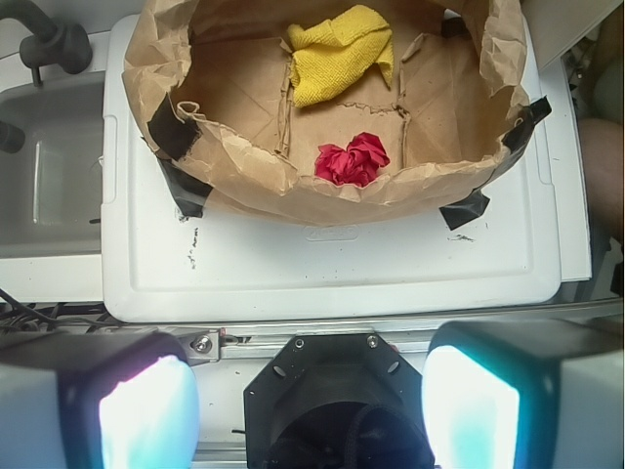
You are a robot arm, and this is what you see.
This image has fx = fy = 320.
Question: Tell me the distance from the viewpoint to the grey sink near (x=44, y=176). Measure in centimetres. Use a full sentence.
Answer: Along the camera's viewing axis, the grey sink near (x=44, y=176) is 31.6 cm out.

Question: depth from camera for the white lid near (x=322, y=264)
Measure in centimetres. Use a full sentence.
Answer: In camera coordinates, the white lid near (x=322, y=264) has a depth of 27.8 cm.

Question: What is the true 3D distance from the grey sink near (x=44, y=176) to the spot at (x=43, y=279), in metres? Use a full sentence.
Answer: Going straight from the grey sink near (x=44, y=176) to the spot at (x=43, y=279) covers 0.107 m.

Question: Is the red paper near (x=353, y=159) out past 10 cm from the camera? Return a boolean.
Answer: true

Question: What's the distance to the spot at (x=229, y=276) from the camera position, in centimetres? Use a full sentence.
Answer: The range from the camera to the spot at (x=229, y=276) is 28.0 cm.

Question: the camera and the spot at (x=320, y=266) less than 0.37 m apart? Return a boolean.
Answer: true

